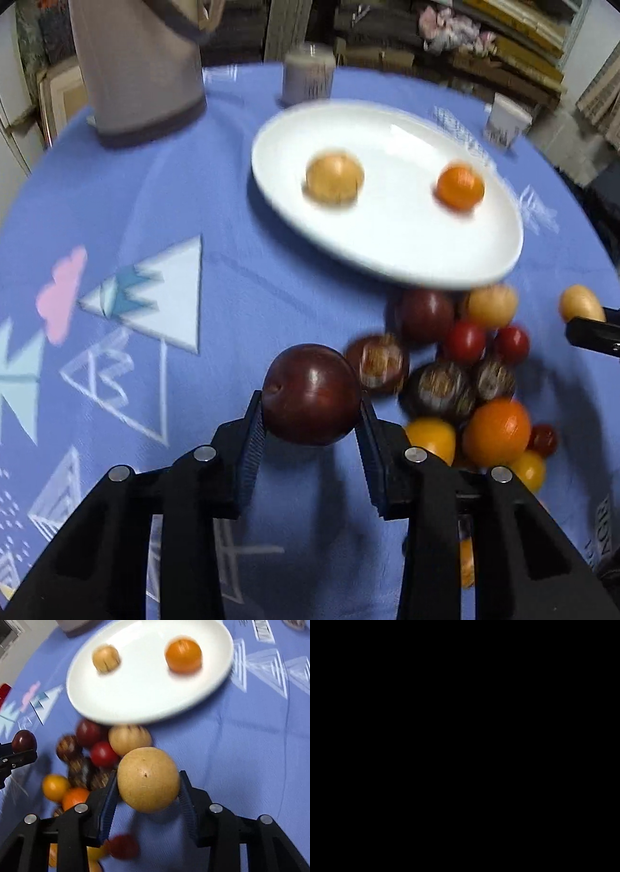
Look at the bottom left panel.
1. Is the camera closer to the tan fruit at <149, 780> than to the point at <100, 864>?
Yep.
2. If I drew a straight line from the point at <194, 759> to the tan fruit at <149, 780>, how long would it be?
Around 9.2 cm.
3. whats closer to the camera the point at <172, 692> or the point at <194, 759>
The point at <194, 759>.
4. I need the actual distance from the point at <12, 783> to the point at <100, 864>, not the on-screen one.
Around 23.8 cm.
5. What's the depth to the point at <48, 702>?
Around 29.0 cm.
